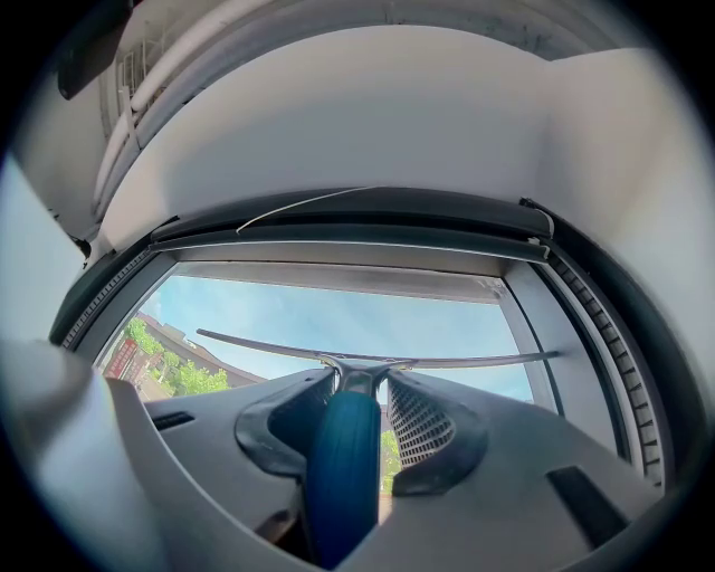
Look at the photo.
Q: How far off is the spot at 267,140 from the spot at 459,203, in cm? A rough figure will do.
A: 34 cm
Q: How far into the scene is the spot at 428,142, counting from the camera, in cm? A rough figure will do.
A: 21 cm
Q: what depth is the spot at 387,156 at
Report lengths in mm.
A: 237 mm
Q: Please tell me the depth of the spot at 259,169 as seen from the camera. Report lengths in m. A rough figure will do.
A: 0.27 m
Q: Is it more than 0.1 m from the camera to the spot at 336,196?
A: yes
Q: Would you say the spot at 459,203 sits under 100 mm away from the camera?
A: no
